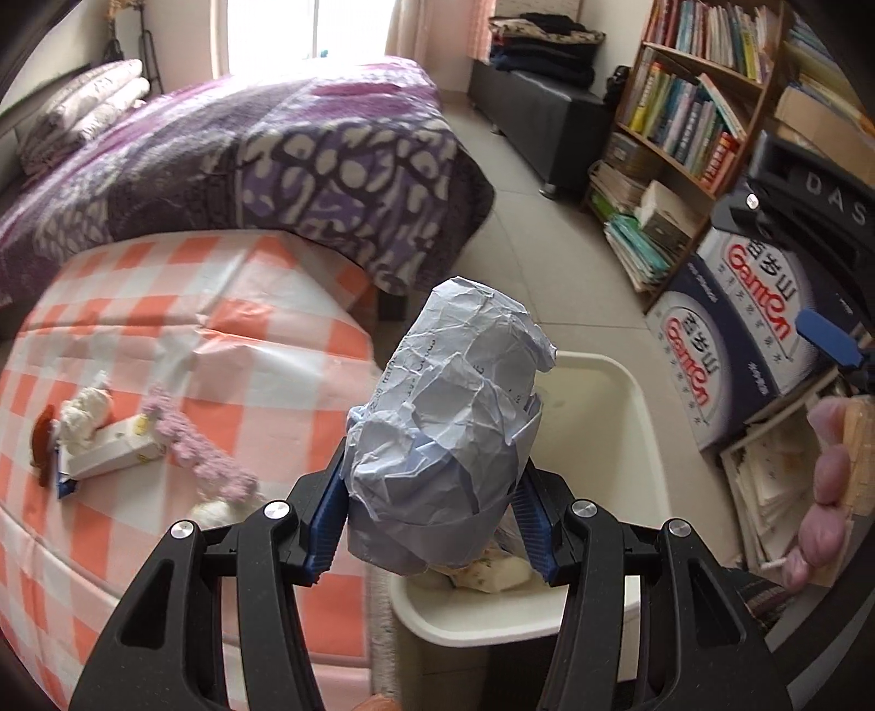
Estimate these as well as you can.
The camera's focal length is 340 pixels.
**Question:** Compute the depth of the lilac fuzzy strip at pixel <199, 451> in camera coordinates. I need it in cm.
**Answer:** 17.6 centimetres.

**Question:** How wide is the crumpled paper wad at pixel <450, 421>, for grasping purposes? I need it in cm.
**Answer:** 4.5 centimetres.

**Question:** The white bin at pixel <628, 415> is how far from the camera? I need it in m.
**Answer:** 0.271 metres.

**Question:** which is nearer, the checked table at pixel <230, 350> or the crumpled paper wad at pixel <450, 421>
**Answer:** The crumpled paper wad.

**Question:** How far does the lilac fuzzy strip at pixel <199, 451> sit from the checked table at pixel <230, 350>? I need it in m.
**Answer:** 0.092 metres.

